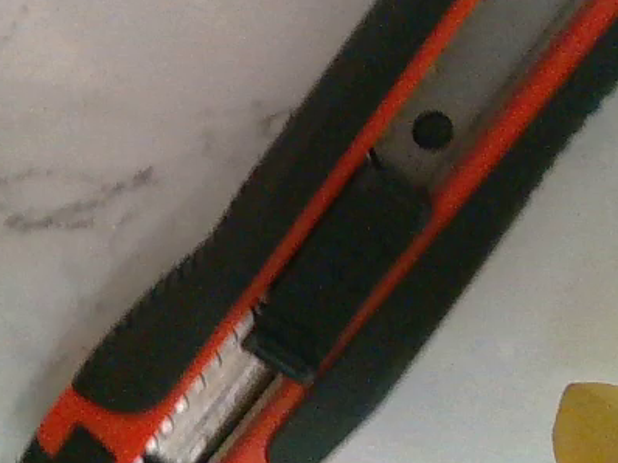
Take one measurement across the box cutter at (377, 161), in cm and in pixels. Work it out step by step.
Real size ≈ 3.3 cm
Edge pixels: (303, 101), (490, 251)
Size in the image = √((490 - 303)² + (251 - 101)²) = 240 px
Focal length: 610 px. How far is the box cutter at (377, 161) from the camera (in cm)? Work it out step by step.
Distance from the camera = focal length · real size / size in the image = 610 · 3.3 / 240 = 8.4 cm
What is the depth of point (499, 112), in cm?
8.3
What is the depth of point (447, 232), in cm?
8.4
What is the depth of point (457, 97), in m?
0.090
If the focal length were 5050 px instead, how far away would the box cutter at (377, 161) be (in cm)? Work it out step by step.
Distance from the camera = focal length · real size / size in the image = 5050 · 3.3 / 240 = 69.4 cm
